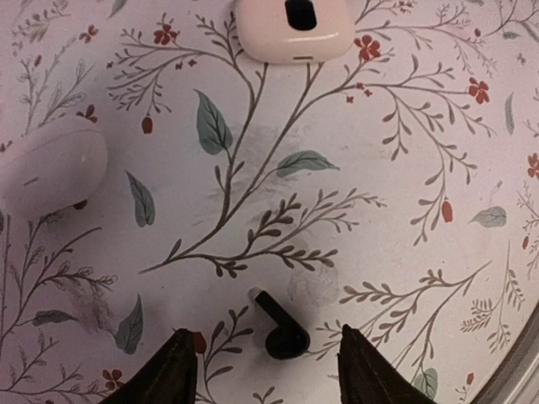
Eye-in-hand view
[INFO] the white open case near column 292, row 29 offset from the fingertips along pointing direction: 5.9 cm
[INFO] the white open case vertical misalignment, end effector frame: Up 10.4 cm
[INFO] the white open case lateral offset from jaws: Right 1.0 cm
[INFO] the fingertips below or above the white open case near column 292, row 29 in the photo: Below
